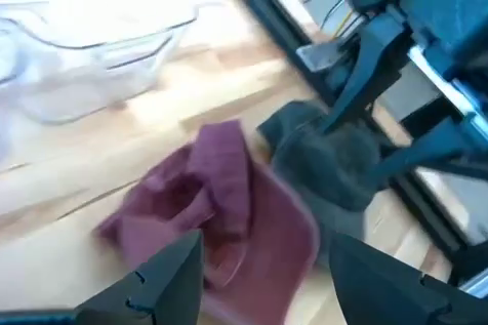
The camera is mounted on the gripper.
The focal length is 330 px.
Question: Hey, can you tell me whether the gripper is to the left of the hat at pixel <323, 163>? (Y/N)
Answer: Y

Question: Taking the maroon cap at pixel <211, 191> as the fixed target, in which direction, right or left, must the hat travel within the frame?
Answer: left

